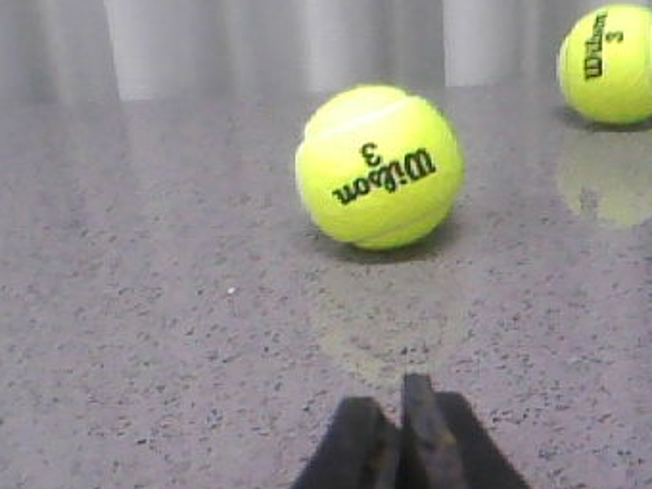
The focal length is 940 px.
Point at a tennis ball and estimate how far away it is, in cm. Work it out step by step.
Location: (380, 160)
Endpoints: (304, 141), (454, 195)
Apparent span = sqrt((454 - 304)**2 + (195 - 141)**2) = 159 px
Real span ~ 6.3 cm
Distance from the camera = focal length * real span / apparent span = 940 * 6.3 / 159 = 37.2 cm
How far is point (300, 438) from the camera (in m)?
0.272
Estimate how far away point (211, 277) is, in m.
0.379
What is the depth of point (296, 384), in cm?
29.8
